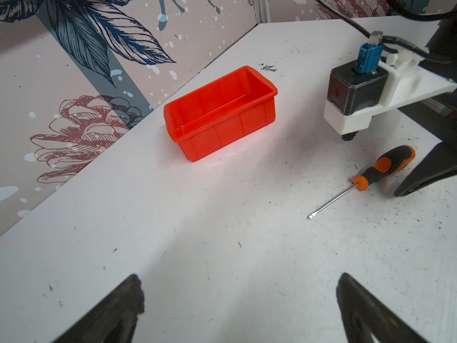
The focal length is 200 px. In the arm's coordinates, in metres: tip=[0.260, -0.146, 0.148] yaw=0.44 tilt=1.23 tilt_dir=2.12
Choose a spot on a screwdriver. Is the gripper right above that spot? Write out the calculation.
Screwdriver: pixel (398, 157)
Where the gripper would land: (274, 324)
Error right in the picture ≈ 0.175 m
Error up in the picture ≈ 0.144 m
Picture right, in the arm's axes = (cos(yaw), sin(yaw)) = (cos(0.44), sin(0.44)) = (0.905, 0.426)
Picture up, in the arm's axes = (-sin(yaw), cos(yaw)) = (-0.426, 0.905)
Move = error right · picture right + error up · picture up = 0.175 · (0.905, 0.426) + 0.144 · (-0.426, 0.905) = (0.097, 0.205) m
Goal = tip + move = (0.260, -0.146) + (0.097, 0.205) = (0.357, 0.059) m
Length of the move = √(0.097² + 0.205²) = 0.227 m
Lined up (within 0.02 m)? 0.227 ≥ 0.02, so no
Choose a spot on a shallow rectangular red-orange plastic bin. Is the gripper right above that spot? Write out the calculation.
Shallow rectangular red-orange plastic bin: pixel (235, 97)
Where the gripper would land: (274, 324)
Error right in the picture ≈ -0.031 m
Error up in the picture ≈ 0.388 m
Picture right, in the arm's axes = (cos(yaw), sin(yaw)) = (cos(0.44), sin(0.44)) = (0.905, 0.426)
Picture up, in the arm's axes = (-sin(yaw), cos(yaw)) = (-0.426, 0.905)
Move = error right · picture right + error up · picture up = -0.031 · (0.905, 0.426) + 0.388 · (-0.426, 0.905) = (-0.193, 0.338) m
Goal = tip + move = (0.260, -0.146) + (-0.193, 0.338) = (0.067, 0.192) m
Length of the move = √((-0.193)² + 0.338²) = 0.389 m
Lined up (within 0.02 m)? 0.389 ≥ 0.02, so no
